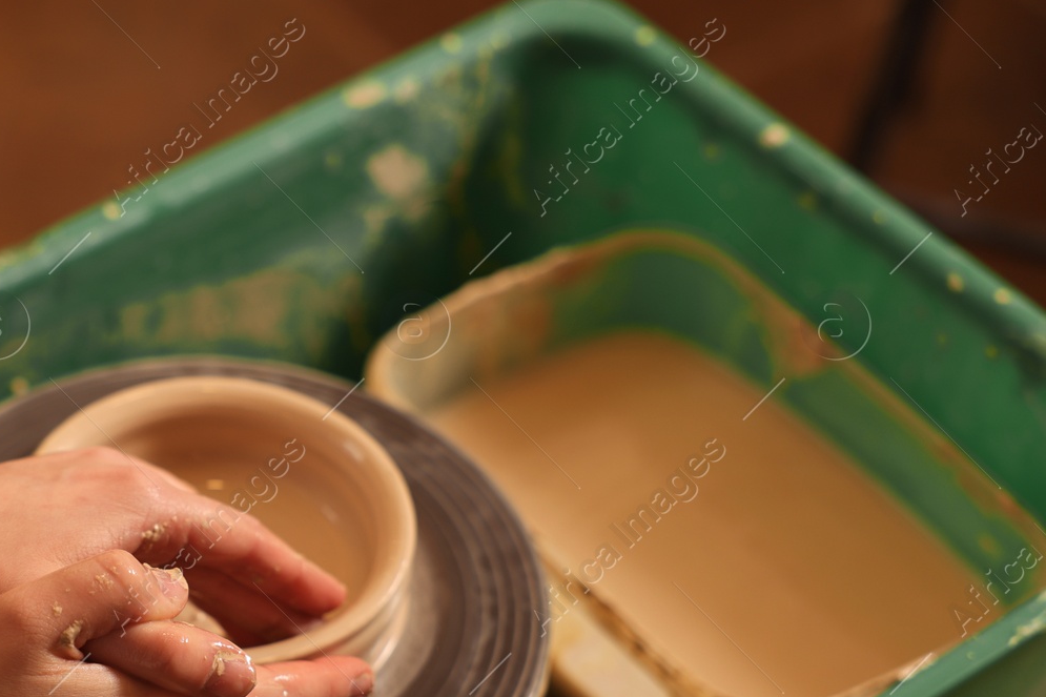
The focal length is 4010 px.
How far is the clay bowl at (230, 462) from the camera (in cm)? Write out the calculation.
Edges: (98, 400), (378, 665)
Physical span ≈ 14.0 cm
Span in pixels = √((378 − 98)² + (665 − 400)²) = 386 px
Distance = focal length × physical span ÷ span in pixels = 4010 × 14.0 ÷ 386 = 145.4 cm
